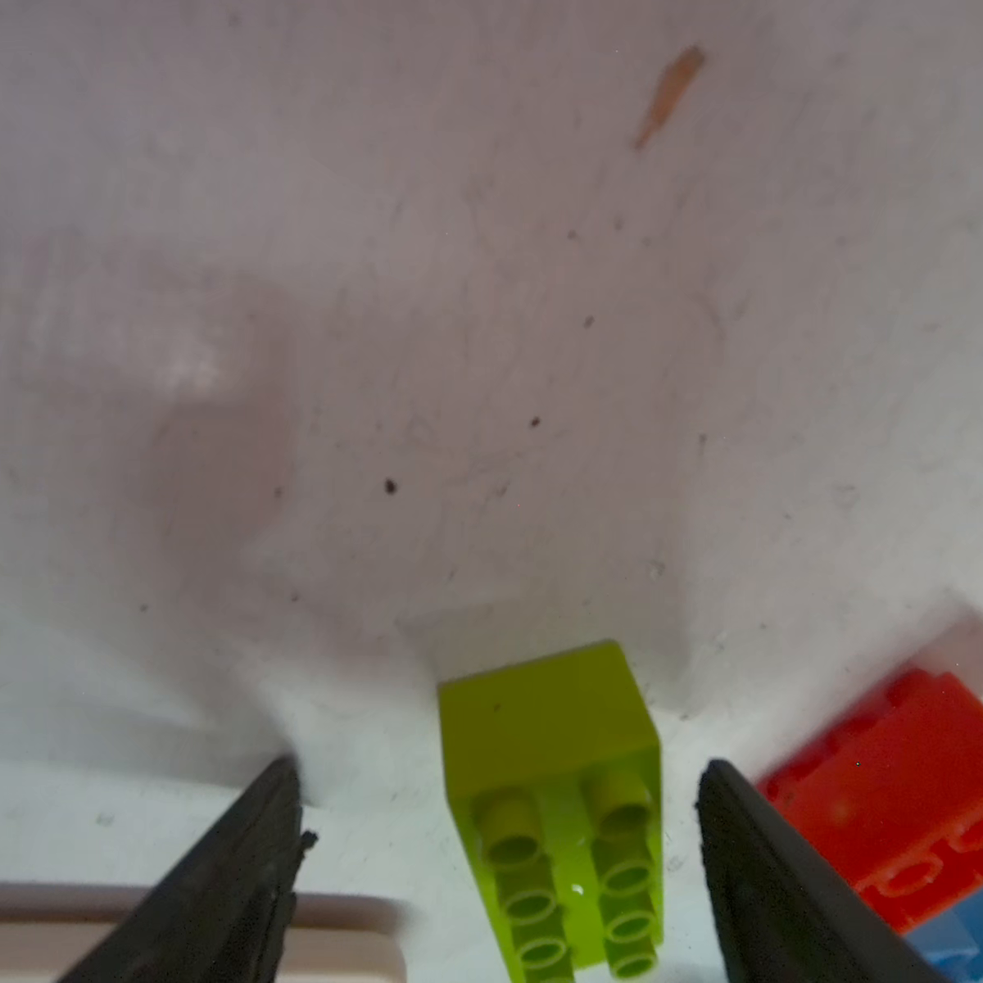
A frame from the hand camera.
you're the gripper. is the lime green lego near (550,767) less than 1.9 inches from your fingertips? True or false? True.
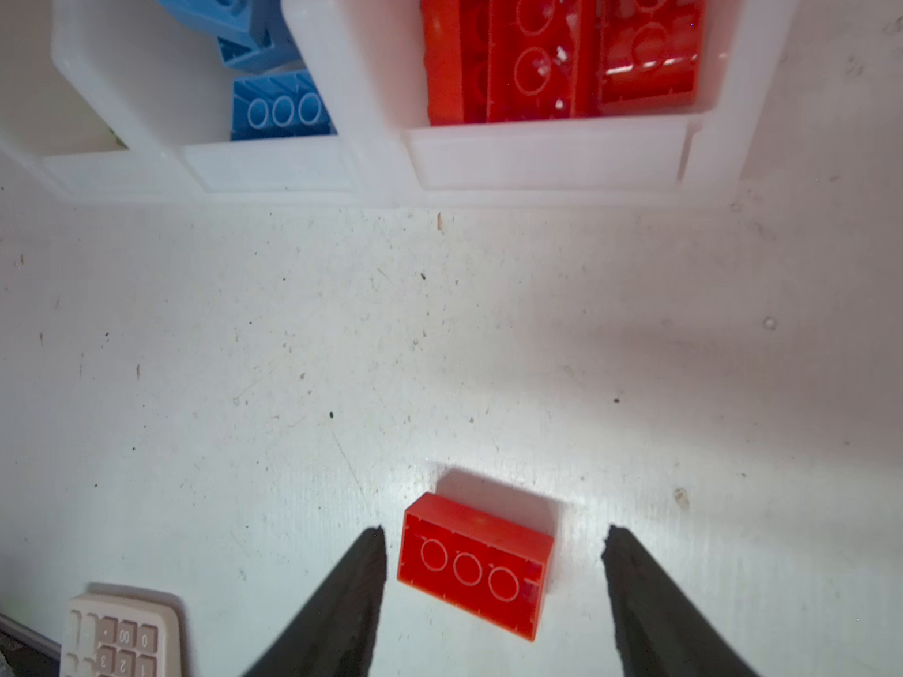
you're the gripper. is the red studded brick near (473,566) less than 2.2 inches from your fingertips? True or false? False.
